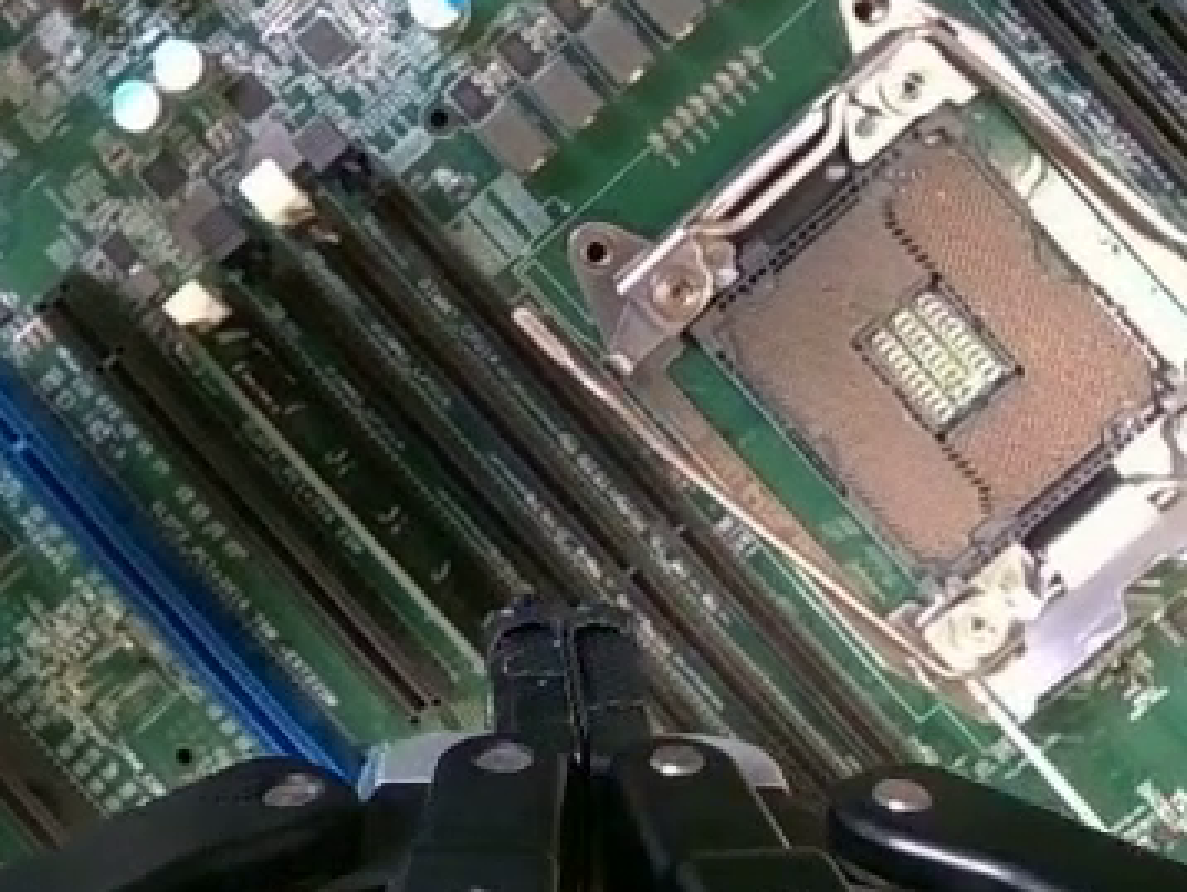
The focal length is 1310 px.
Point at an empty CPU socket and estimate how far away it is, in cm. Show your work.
Location: (966, 363)
Endpoints: (738, 153), (1139, 577)
Apparent size = sqrt((1139 - 738)**2 + (577 - 153)**2) = 584 px
Real size ~ 8.6 cm
Distance = focal length * real size / apparent size = 1310 * 8.6 / 584 = 19.3 cm
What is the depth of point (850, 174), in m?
0.201
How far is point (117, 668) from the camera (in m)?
0.216
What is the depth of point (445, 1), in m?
0.197
